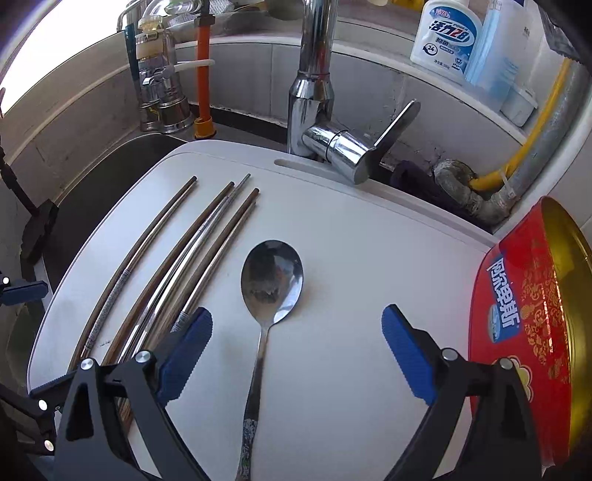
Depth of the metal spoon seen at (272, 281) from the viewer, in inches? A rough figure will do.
5 in
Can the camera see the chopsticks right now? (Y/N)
Y
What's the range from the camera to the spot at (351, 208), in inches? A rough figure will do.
7 in
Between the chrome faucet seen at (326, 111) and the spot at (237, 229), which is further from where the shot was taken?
the chrome faucet seen at (326, 111)
